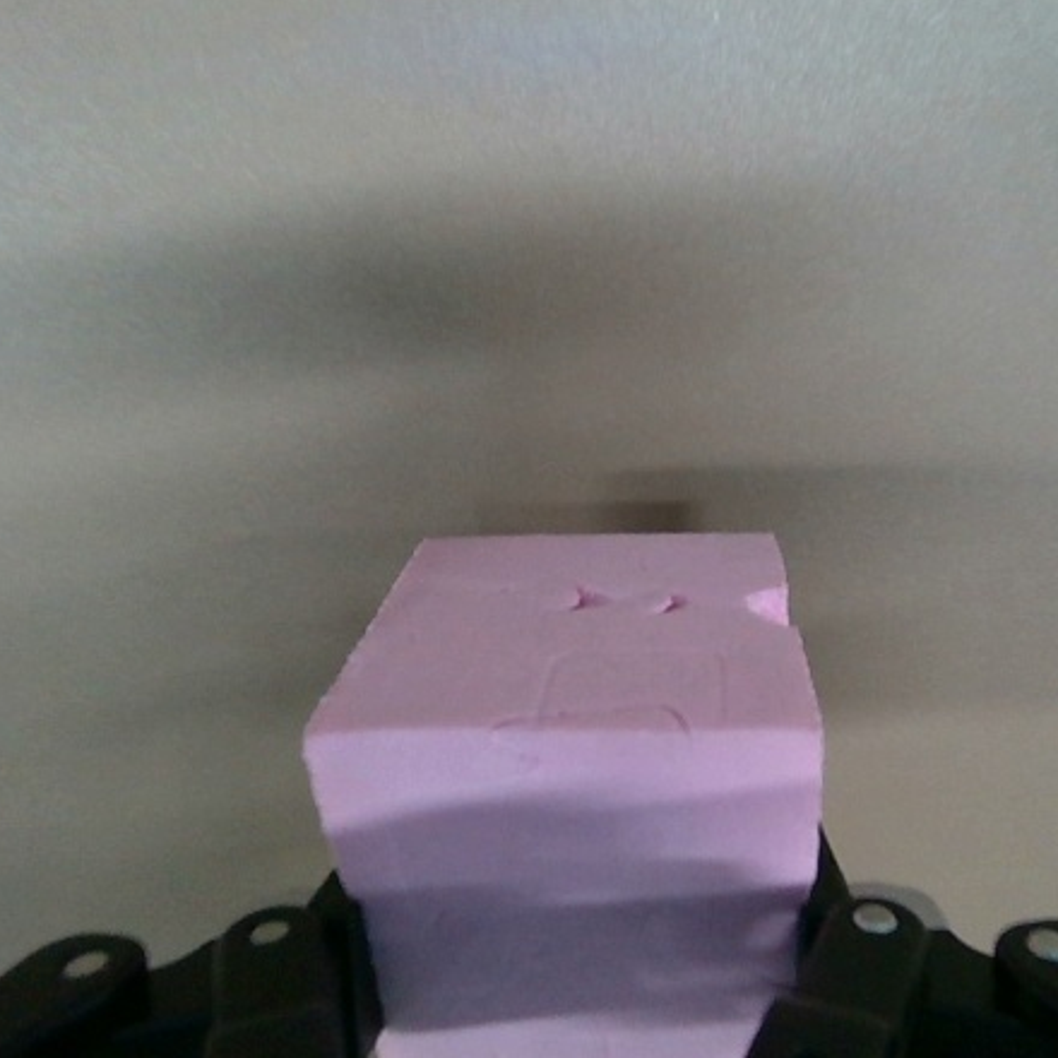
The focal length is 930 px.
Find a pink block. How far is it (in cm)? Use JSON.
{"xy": [566, 756], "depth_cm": 10.7}
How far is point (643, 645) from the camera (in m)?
0.123
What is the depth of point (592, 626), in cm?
12.8
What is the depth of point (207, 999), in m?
0.105
